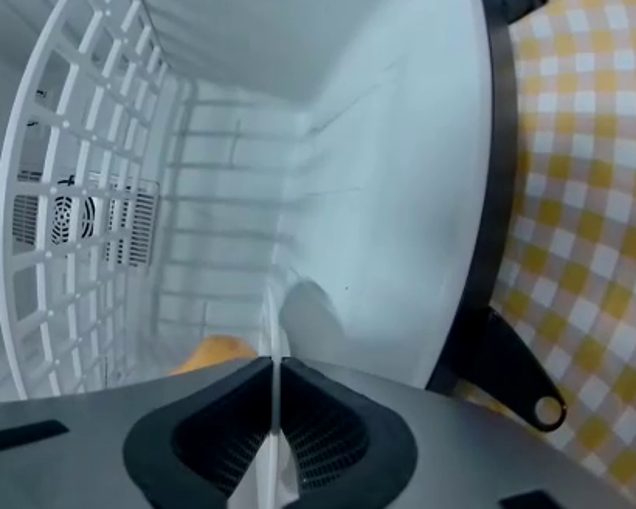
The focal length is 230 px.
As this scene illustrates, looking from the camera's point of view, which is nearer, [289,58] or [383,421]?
[383,421]

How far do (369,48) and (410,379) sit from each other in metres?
0.191

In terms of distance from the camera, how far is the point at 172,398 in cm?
6.2

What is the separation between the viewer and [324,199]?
180mm

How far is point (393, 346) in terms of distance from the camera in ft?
0.326

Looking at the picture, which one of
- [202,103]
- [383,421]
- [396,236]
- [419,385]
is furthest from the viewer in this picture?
[202,103]

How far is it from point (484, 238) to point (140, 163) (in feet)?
0.840

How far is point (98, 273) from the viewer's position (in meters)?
0.132

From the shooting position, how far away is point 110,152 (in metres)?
0.119

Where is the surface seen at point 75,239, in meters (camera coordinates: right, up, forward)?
(-0.149, 0.008, 0.099)

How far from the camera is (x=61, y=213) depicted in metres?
0.159

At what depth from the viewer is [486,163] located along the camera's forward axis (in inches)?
2.94

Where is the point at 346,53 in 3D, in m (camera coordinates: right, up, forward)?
(0.027, 0.152, 0.147)

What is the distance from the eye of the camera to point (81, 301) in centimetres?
11.3

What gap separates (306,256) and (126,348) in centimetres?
23.3

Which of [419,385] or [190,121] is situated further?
[190,121]
